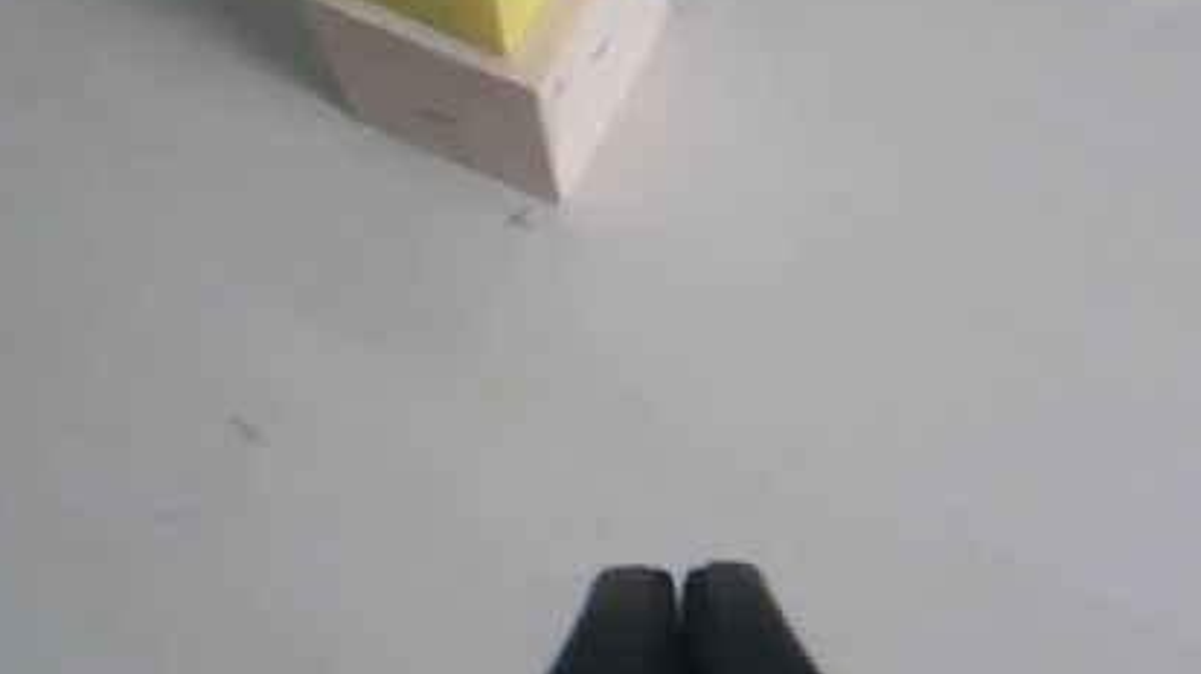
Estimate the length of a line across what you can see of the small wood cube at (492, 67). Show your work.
Actual size ≈ 10.9 cm
Edge pixels: (357, 115), (668, 7)
Apparent size = √((668 − 357)² + (115 − 7)²) = 329 px
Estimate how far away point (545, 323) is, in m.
0.458
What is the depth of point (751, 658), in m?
0.098
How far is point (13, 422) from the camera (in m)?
0.454
